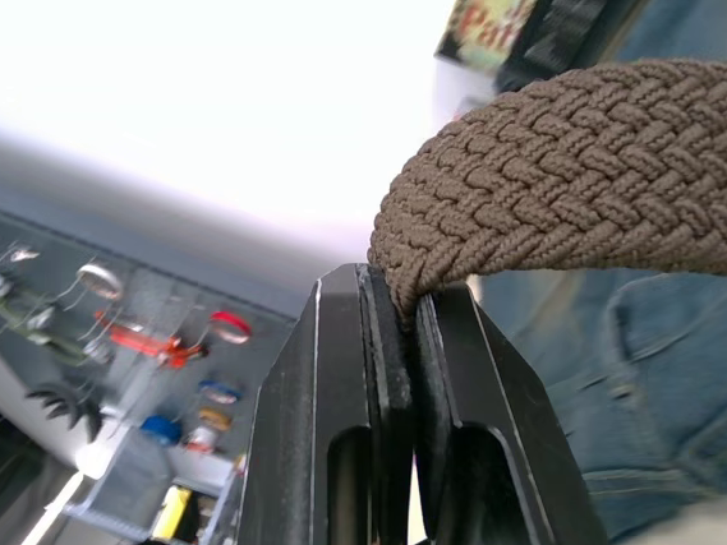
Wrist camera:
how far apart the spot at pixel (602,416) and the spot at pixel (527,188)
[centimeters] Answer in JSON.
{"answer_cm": 26.4}
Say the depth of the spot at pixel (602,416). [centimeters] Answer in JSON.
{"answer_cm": 28.8}
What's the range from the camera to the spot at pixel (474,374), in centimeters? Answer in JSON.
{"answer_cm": 6.3}
